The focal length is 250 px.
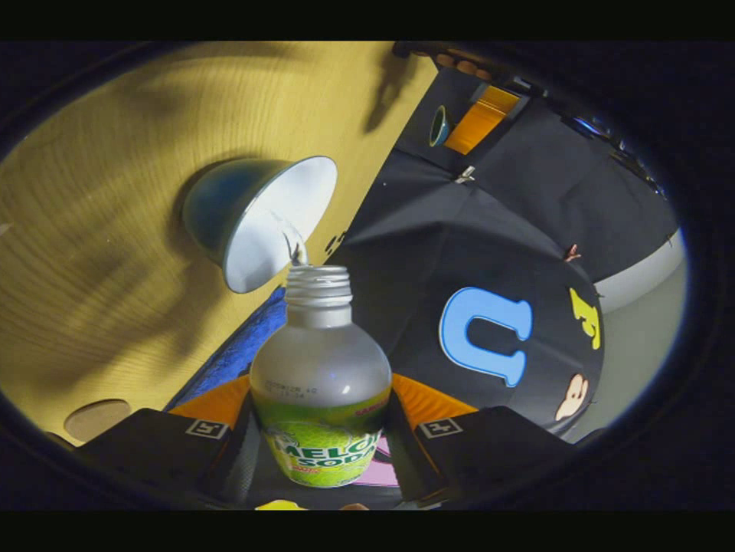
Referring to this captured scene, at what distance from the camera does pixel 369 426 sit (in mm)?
90

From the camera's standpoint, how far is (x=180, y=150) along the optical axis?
0.06 meters

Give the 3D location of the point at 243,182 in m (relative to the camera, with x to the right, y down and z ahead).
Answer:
(-0.044, -0.041, 0.076)

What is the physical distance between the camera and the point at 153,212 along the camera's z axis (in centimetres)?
6.9

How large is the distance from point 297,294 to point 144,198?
3.08 inches

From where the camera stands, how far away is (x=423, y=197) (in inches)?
25.47

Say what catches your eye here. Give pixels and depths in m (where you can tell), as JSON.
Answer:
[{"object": "round coaster", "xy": [96, 418]}, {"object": "lid", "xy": [439, 124]}, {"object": "bottle", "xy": [320, 376], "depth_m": 0.081}, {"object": "teacup", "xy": [259, 219]}]

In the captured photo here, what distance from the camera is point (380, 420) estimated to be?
0.316 ft

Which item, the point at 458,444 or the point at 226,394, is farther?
the point at 226,394

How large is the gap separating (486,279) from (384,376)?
58.8 cm

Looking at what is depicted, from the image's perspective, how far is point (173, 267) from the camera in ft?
0.34

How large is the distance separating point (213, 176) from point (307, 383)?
0.10 meters

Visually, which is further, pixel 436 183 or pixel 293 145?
pixel 436 183

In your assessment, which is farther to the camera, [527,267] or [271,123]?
[527,267]

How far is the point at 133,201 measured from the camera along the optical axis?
5.5cm

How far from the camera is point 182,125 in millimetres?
53

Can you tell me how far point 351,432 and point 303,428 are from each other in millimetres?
21

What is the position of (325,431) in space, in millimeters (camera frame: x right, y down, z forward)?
(-14, 73, 81)
